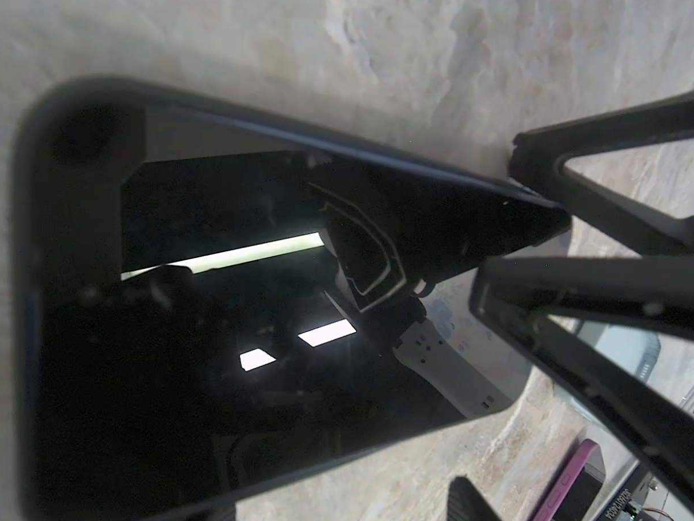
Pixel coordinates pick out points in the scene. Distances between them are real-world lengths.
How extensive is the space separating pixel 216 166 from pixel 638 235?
0.131 metres

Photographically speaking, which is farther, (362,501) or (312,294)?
(362,501)

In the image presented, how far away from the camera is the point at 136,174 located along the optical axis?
0.211 feet

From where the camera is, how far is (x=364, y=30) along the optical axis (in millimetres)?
87

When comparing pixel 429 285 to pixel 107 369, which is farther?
pixel 429 285

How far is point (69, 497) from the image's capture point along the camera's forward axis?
69mm

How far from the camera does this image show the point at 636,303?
0.071 metres

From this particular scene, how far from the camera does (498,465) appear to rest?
0.190 meters

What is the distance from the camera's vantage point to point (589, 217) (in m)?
0.129

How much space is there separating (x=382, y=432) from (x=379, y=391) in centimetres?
1.4

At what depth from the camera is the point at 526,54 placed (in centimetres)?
12.3

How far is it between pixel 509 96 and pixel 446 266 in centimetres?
5.4

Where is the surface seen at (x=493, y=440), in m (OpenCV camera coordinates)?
(0.069, 0.080, 0.180)

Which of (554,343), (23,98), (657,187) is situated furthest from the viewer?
(657,187)

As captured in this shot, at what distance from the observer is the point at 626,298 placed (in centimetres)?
7.0

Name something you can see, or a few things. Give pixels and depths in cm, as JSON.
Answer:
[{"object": "phone", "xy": [217, 342], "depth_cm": 7.9}]

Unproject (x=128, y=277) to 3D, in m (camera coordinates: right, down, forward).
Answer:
(-0.039, 0.003, 0.067)

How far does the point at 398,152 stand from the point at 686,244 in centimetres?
9.8
